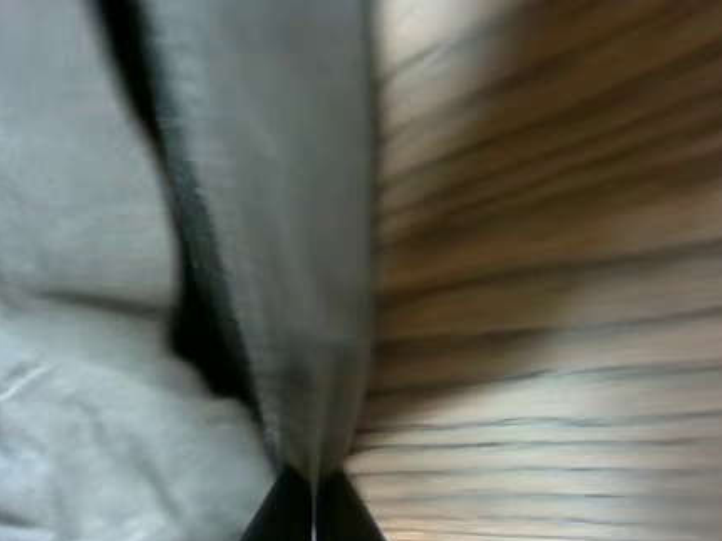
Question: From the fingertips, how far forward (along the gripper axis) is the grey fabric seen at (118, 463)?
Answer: 1.9 cm

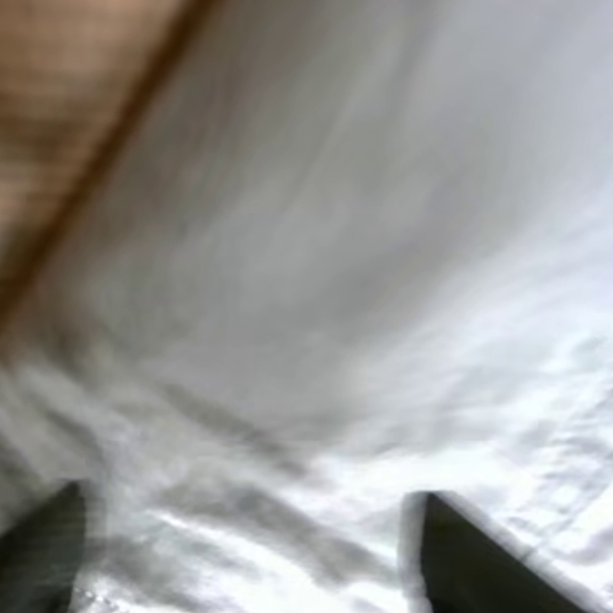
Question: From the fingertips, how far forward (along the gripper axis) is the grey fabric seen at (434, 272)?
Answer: 6.9 cm

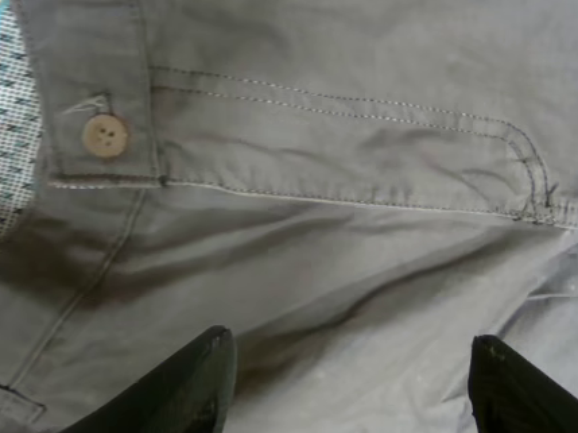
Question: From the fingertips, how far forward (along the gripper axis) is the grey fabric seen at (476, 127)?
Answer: 13.1 cm

